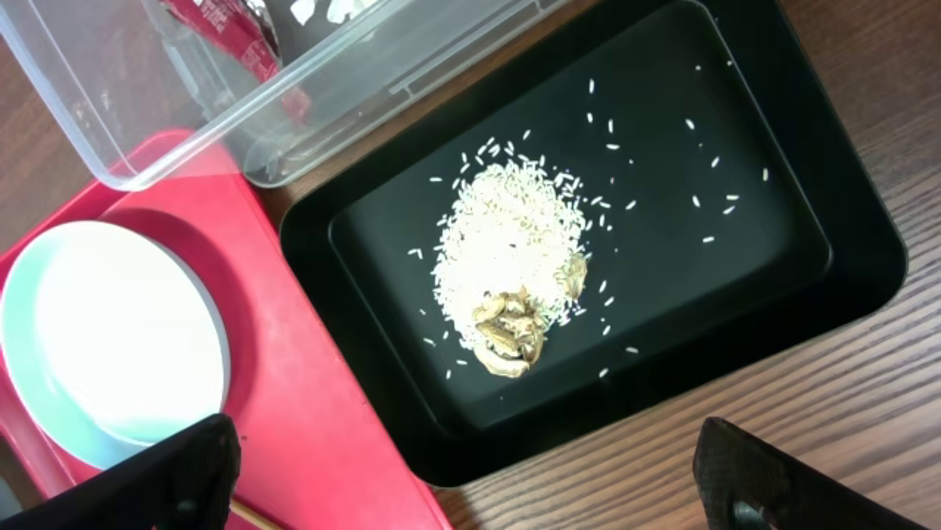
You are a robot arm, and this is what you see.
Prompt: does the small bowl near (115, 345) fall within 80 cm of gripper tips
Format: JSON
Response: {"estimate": true}

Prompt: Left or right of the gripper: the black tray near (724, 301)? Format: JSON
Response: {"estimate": "right"}

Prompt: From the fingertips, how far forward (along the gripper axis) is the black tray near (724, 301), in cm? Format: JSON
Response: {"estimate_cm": 16.0}

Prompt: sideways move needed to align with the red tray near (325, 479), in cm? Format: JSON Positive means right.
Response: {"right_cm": -10.0}

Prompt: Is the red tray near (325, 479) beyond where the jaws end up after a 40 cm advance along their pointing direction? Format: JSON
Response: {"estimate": false}

